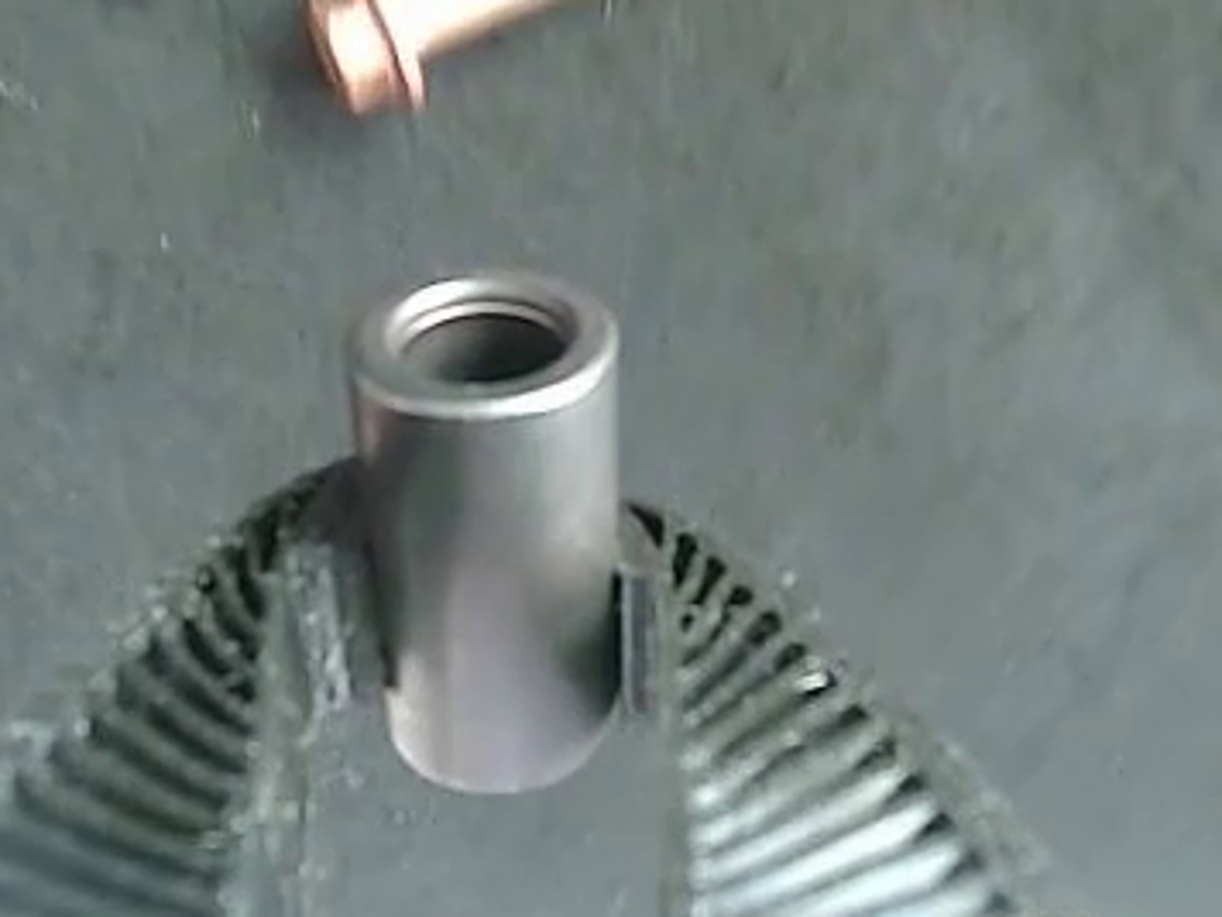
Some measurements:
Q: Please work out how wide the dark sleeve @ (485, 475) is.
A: Around 1.9 centimetres across.
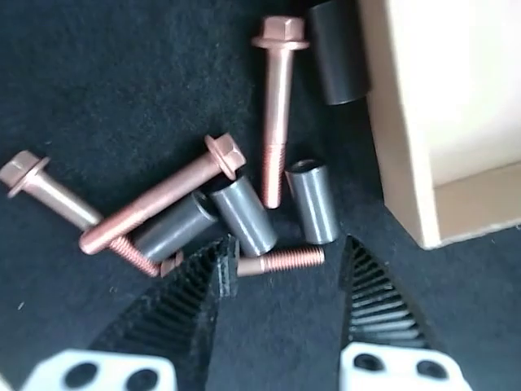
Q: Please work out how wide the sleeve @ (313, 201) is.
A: Around 1.7 centimetres across.
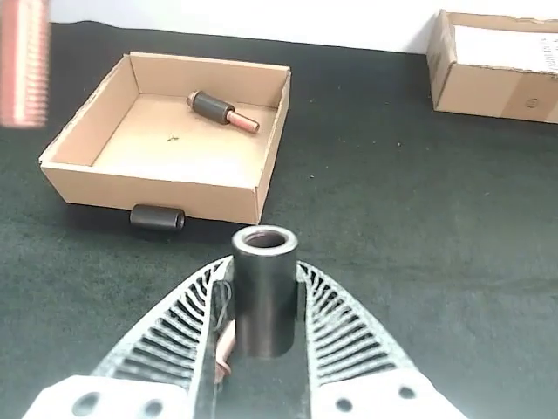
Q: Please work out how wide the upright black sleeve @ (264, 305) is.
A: Around 1.9 centimetres across.
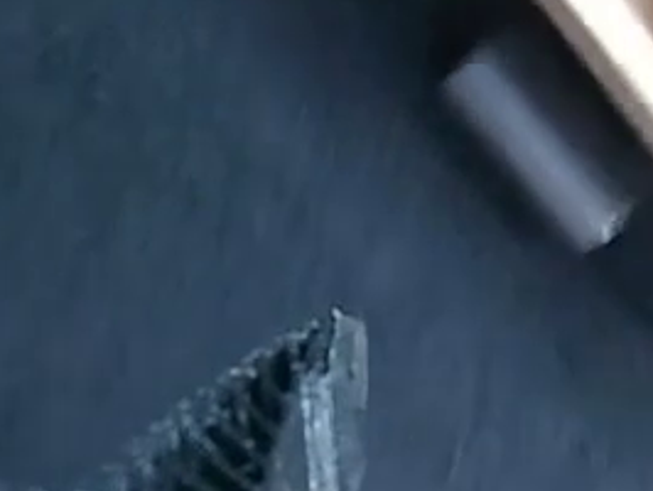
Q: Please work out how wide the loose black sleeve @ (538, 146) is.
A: Around 1.9 centimetres across.
